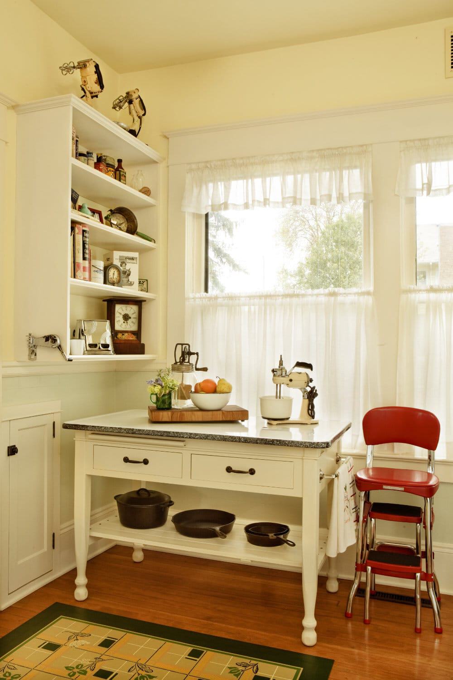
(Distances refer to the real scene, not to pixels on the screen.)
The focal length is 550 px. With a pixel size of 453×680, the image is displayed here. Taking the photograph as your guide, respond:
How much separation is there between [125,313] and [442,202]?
199cm

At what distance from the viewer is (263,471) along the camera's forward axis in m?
2.45

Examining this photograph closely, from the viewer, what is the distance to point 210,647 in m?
2.34

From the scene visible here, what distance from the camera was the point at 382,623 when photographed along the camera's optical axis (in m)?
2.59

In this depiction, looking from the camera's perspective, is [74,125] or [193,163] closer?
[74,125]

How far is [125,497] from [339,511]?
3.75ft

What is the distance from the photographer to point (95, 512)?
3.52 meters

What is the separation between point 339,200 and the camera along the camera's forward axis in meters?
3.16

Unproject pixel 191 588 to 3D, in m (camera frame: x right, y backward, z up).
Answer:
(-0.19, -2.96, -1.34)

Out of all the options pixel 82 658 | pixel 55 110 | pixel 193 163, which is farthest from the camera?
pixel 193 163

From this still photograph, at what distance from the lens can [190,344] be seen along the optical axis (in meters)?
3.48

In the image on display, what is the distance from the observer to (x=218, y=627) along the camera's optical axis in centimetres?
252

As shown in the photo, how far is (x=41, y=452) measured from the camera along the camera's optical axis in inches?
117

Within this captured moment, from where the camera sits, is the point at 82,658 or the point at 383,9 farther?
the point at 383,9

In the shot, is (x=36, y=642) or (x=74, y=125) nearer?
(x=36, y=642)

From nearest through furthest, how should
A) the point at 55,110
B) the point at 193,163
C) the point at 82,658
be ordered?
the point at 82,658, the point at 55,110, the point at 193,163

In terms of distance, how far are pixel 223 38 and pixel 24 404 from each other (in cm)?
240

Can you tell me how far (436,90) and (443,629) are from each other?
9.08 feet

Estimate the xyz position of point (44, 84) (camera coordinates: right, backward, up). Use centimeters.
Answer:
(-100, -300, 140)

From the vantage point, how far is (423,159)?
9.91ft

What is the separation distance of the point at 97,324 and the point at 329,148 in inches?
66.8

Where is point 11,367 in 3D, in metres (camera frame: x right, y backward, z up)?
(-1.08, -2.75, -0.14)

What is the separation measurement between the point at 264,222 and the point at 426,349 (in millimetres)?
1245
